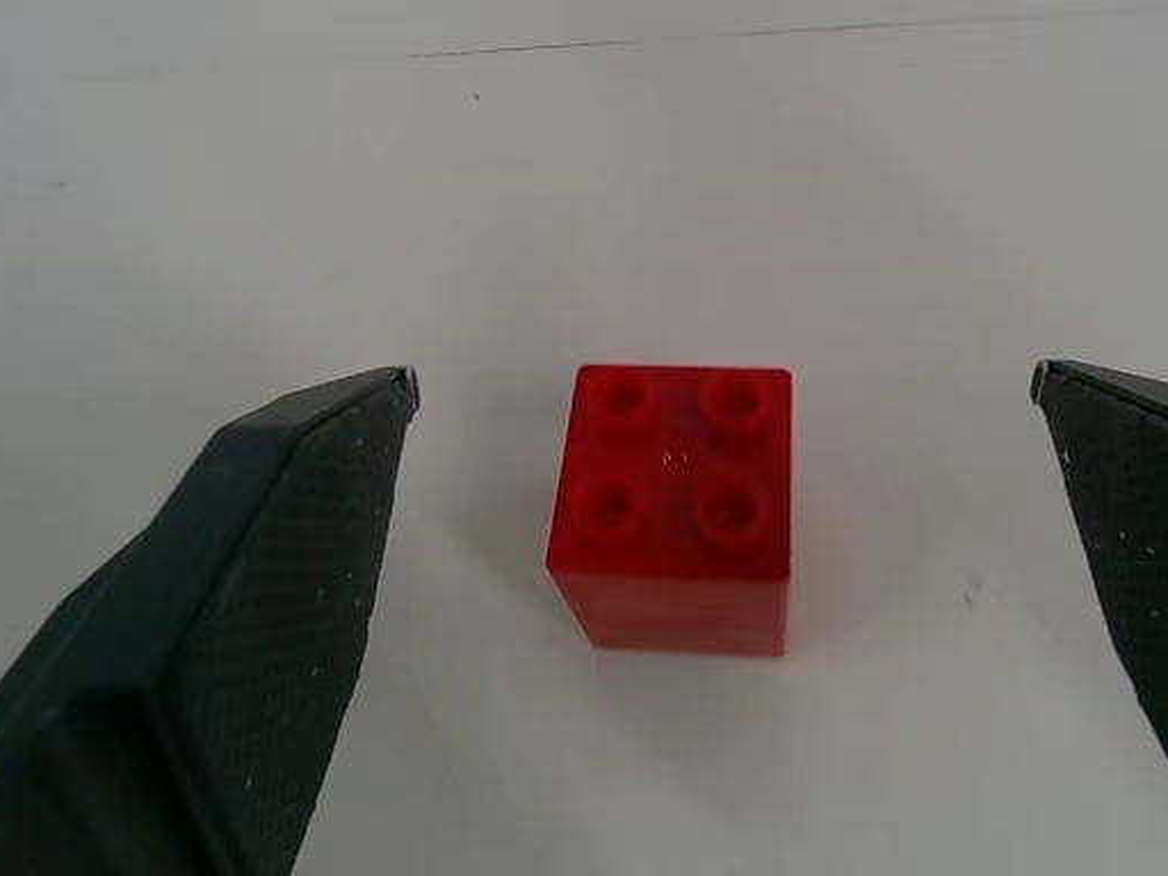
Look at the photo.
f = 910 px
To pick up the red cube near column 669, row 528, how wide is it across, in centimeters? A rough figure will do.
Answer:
roughly 3 cm
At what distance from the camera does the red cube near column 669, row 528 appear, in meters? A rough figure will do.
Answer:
I'd say 0.12 m.
